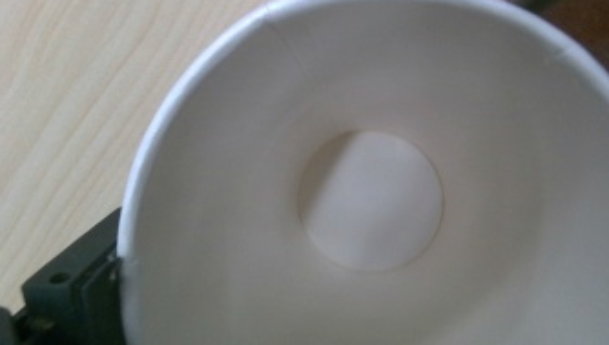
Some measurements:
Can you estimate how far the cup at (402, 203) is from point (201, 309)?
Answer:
~9.9 cm
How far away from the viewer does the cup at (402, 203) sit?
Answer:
The cup at (402, 203) sits about 15.8 cm away.
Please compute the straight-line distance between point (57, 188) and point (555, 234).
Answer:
Around 19.8 cm.
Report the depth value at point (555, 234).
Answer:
Looks like 7.3 cm.
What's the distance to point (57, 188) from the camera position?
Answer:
Estimated at 18.6 cm.
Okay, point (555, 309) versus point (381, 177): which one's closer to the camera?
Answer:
It's point (555, 309).
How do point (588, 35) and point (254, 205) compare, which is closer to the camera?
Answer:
Point (254, 205).
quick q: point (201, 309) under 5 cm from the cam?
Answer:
No
